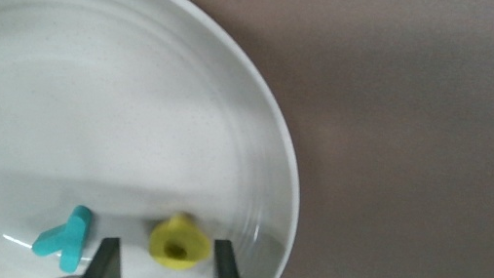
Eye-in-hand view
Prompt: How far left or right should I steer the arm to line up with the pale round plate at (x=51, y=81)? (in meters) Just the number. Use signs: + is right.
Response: -0.047

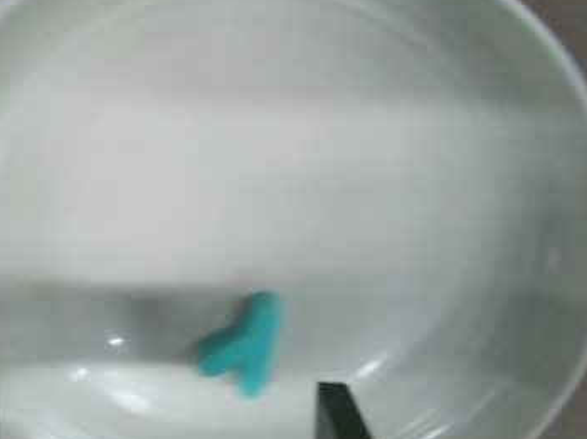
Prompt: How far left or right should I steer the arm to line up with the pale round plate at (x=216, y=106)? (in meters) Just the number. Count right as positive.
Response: +0.015

